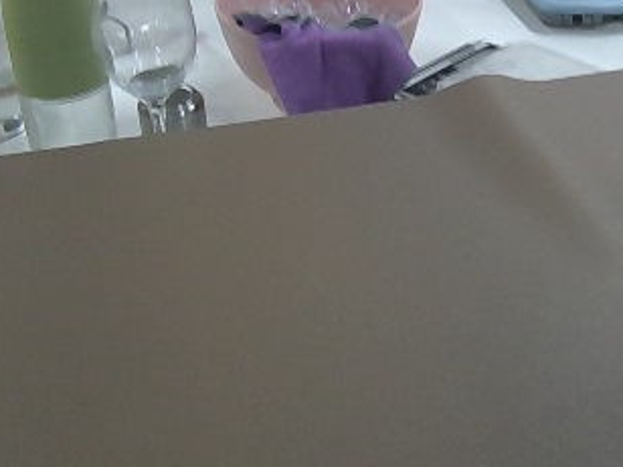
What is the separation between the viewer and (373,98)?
817 millimetres

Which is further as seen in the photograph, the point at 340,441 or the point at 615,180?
the point at 615,180

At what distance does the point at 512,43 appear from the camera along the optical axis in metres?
1.00

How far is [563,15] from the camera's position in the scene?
1.01m

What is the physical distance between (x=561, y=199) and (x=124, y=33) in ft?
1.10

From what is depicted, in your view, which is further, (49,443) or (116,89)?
(116,89)

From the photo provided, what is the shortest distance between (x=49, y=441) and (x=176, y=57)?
0.34 m

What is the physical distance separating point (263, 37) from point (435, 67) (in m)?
0.20

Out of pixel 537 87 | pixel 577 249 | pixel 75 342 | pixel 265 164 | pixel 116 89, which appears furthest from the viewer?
pixel 116 89

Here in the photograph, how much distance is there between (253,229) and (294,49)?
0.26 m

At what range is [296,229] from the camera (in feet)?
1.89

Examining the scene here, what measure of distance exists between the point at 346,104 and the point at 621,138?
0.858 ft

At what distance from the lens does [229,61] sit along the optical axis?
3.208 feet

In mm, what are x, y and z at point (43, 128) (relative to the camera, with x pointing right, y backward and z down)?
(-213, -775, -85)

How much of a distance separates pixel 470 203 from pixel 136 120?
366 mm

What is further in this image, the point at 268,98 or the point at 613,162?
the point at 268,98

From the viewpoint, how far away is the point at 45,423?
46.7 cm

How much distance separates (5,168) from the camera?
2.116 ft

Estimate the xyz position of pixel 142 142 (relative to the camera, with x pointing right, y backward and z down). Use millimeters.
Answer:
(-116, -662, -63)

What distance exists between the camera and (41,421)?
0.47m

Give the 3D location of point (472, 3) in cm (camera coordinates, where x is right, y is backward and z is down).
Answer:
(19.0, -108.6, -27.3)

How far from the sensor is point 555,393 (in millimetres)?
461

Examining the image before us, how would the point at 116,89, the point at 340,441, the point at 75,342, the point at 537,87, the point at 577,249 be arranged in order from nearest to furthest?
1. the point at 340,441
2. the point at 75,342
3. the point at 577,249
4. the point at 537,87
5. the point at 116,89
